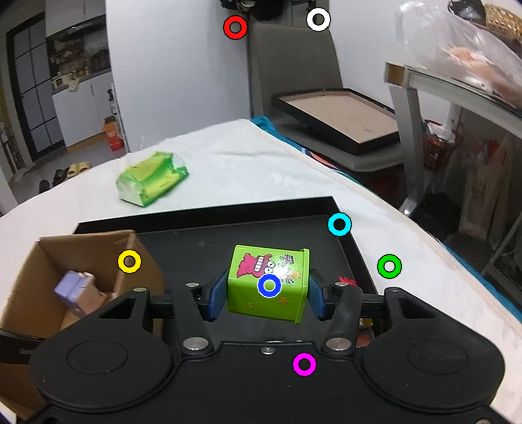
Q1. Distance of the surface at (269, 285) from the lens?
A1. 11.4 cm

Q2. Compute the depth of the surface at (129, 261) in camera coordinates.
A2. 16.9 cm

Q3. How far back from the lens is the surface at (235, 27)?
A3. 117.8 cm

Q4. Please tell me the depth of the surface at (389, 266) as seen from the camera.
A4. 26.2 cm

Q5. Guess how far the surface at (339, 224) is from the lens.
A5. 30.0 cm

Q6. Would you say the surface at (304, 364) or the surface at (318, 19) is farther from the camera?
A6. the surface at (318, 19)

